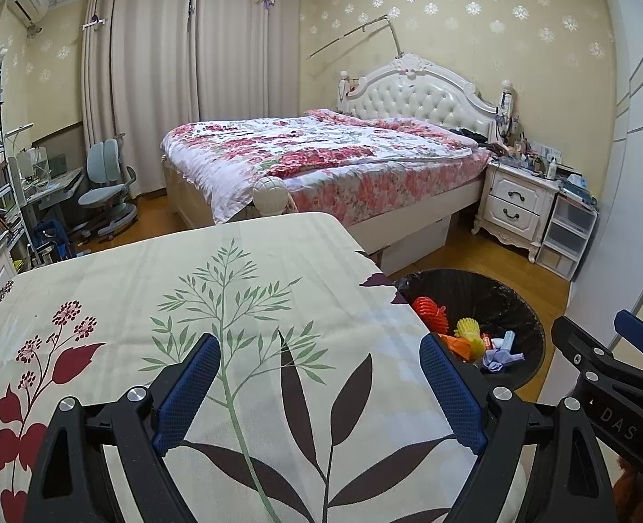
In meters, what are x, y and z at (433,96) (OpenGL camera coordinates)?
(0.989, 1.462, -1.997)

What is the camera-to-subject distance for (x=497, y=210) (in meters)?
1.633

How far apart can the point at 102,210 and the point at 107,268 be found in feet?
7.933

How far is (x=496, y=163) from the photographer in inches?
59.99

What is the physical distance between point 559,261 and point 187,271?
6.877ft

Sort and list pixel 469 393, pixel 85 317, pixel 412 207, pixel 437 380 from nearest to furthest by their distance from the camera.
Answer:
pixel 469 393 < pixel 437 380 < pixel 85 317 < pixel 412 207

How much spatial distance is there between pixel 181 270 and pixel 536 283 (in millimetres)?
1851

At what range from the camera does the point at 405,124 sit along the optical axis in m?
1.882

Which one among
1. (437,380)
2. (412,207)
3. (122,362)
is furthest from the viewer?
(412,207)

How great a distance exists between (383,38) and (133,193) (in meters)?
3.085

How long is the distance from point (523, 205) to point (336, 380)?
6.176 feet

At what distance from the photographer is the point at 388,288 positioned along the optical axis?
0.336m

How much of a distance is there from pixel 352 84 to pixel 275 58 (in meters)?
0.997

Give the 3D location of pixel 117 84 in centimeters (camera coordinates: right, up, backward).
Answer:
(-196.9, 171.1, -170.4)

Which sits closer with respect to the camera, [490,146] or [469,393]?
[469,393]

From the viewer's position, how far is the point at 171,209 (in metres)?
2.195

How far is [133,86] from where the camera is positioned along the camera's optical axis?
1.836 metres

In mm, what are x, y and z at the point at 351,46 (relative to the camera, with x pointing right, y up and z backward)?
(340, 2466, -2461)

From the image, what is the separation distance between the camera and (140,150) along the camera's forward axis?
7.306 ft

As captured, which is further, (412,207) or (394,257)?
(394,257)

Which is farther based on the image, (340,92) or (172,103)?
(340,92)

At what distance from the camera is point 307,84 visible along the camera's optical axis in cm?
307.1

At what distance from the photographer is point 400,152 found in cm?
110.7
